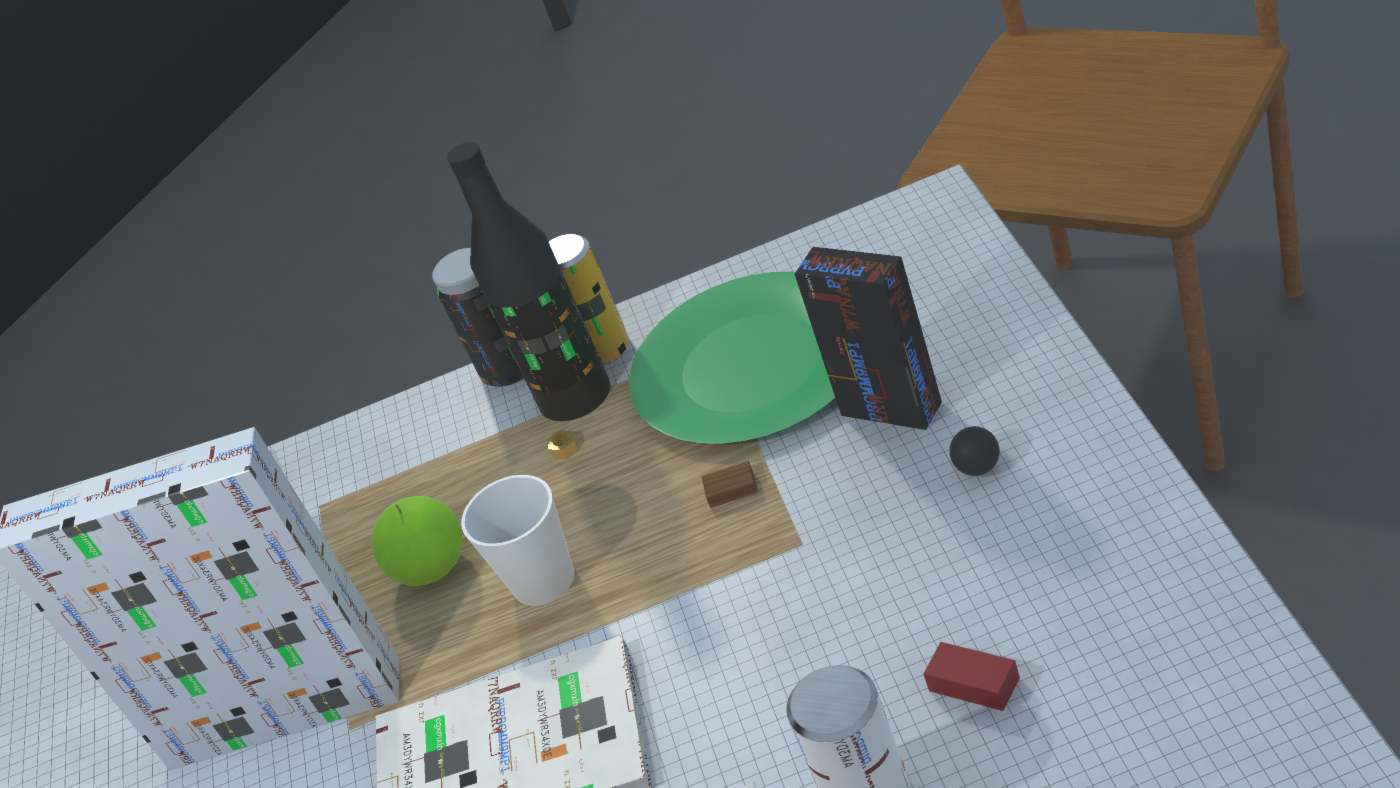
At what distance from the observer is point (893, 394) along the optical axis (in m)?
1.599

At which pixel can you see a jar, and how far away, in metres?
(474, 320), 1.772 metres

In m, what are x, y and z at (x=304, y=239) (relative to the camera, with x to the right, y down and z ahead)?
(-0.825, -0.322, 3.758)

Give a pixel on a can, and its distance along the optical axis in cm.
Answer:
(845, 731), 124.5 cm

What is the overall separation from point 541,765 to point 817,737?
0.284 meters

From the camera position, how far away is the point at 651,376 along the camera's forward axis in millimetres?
1761

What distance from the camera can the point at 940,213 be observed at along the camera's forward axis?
183.7 centimetres

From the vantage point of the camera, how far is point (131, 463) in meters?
3.357

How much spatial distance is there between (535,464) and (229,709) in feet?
1.220

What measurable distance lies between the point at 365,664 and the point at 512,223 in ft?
1.367

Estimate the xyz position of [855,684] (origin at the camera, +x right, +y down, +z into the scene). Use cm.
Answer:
(11.0, 20.5, 127.1)

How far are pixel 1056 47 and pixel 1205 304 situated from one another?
494mm

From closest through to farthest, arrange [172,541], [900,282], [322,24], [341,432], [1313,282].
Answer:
[172,541] < [900,282] < [341,432] < [1313,282] < [322,24]

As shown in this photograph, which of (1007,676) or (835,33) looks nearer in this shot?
(1007,676)

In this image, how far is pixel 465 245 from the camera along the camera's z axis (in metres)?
3.565

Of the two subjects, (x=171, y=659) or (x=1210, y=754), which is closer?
(x=1210, y=754)

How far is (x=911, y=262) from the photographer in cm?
179.3

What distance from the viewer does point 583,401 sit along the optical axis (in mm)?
1755

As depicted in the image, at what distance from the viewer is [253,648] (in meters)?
1.494
